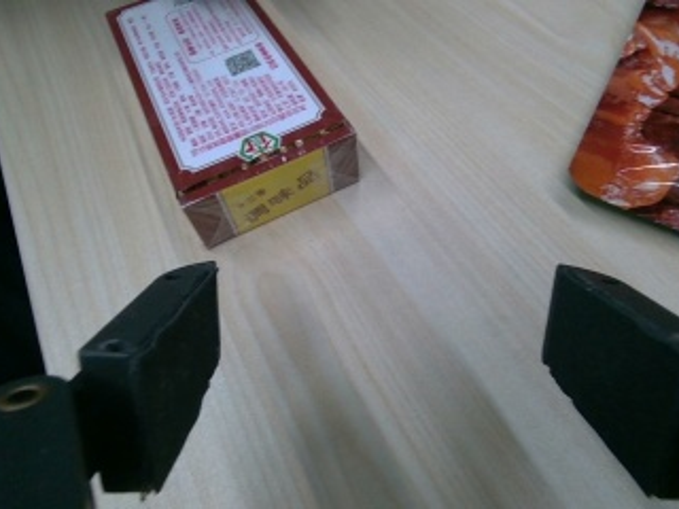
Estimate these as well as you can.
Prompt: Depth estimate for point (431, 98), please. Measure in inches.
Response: ~7.2 in.

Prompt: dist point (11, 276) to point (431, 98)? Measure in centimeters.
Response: ~24.1 cm.

